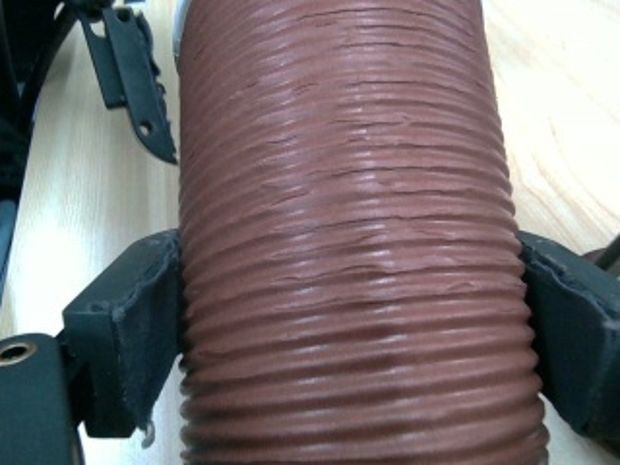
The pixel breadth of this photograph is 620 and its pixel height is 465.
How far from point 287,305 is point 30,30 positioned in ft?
1.286

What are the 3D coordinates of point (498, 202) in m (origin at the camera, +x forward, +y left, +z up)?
(0.078, -0.035, 0.006)

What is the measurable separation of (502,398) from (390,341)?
0.065 feet

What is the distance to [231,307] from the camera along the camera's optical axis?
7.0 centimetres

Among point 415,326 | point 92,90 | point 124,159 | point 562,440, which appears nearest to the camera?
point 415,326

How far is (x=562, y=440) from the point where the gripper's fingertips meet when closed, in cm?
14.3

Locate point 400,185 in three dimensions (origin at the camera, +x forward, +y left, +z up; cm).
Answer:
(6.7, -1.4, 0.8)

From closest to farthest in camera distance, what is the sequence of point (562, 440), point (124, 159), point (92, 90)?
point (562, 440) < point (124, 159) < point (92, 90)

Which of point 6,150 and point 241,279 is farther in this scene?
point 6,150

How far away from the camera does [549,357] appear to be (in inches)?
3.05

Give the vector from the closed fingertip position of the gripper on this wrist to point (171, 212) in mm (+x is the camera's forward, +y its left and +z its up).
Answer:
(138, 90, 19)

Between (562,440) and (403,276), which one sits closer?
(403,276)

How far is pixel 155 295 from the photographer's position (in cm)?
7.5

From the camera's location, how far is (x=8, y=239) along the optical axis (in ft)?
0.825

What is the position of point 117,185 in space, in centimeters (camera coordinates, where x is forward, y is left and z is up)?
(26.4, 12.2, 3.0)

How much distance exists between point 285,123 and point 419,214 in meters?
0.027

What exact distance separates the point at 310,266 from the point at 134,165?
24.3cm

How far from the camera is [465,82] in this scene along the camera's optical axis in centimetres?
8.0

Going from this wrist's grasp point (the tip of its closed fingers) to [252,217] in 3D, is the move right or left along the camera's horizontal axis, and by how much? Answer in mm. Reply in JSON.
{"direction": "left", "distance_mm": 17}

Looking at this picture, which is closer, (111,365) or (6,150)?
(111,365)

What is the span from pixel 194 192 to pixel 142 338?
0.094 feet

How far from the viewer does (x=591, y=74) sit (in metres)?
0.312

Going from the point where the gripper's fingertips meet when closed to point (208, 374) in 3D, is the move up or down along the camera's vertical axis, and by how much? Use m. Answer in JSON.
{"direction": "down", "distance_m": 0.017}

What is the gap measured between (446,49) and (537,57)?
0.307m

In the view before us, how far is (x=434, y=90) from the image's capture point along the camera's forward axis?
75 mm

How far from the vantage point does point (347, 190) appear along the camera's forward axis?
0.216 ft

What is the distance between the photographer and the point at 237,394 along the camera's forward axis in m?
0.066
